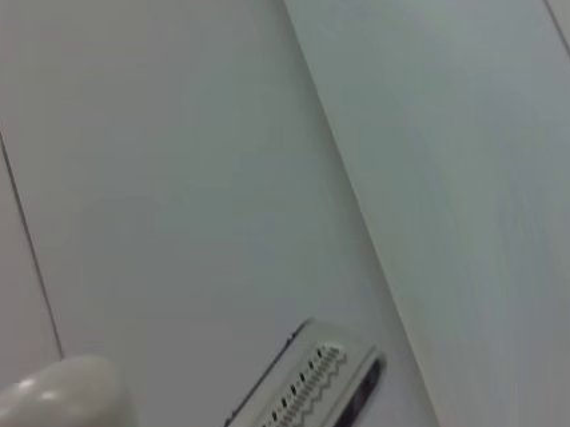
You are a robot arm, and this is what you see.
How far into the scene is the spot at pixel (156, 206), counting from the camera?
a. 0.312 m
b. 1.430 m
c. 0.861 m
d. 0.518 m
c
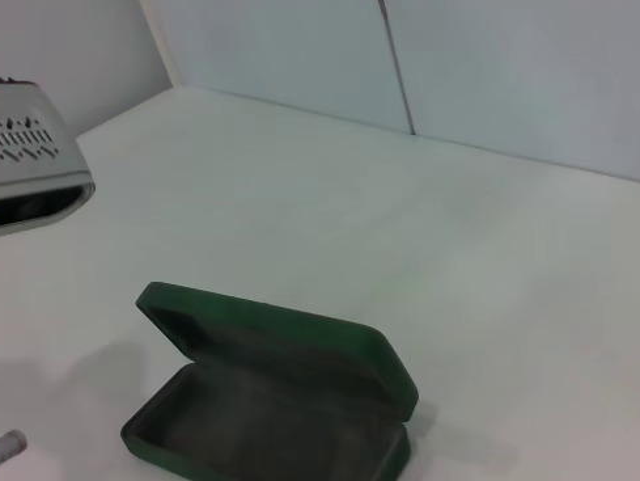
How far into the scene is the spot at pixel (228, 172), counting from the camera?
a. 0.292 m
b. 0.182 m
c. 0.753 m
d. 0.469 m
c
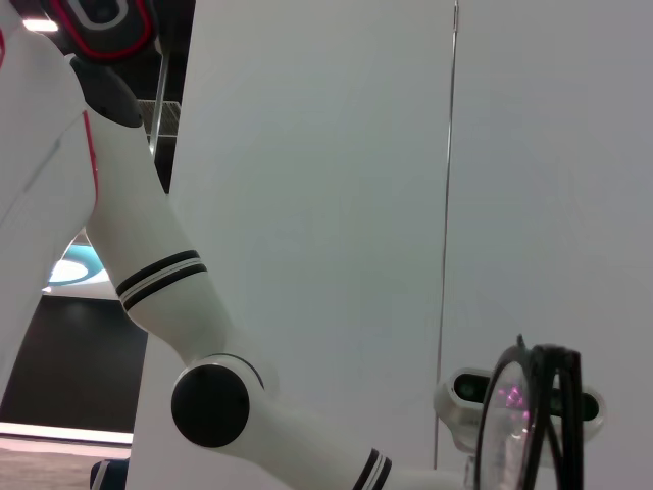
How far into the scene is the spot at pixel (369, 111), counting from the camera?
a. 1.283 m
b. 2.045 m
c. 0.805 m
c
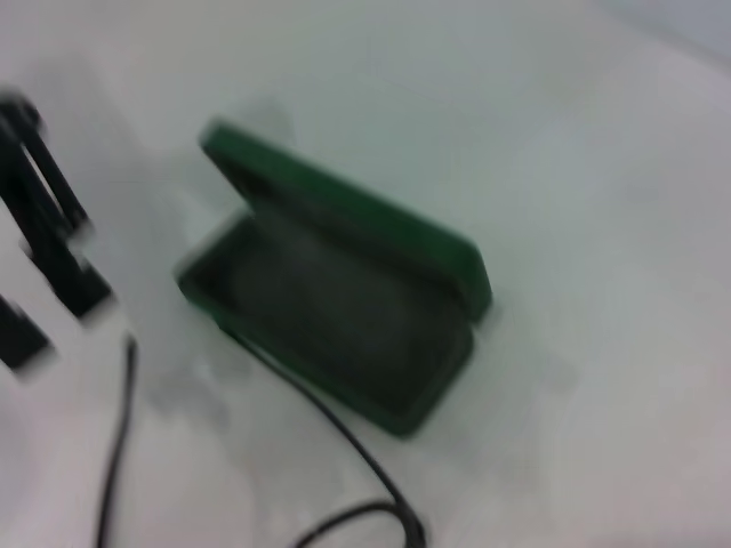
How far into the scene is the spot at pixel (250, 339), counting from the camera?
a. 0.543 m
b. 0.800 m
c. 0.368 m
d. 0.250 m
c
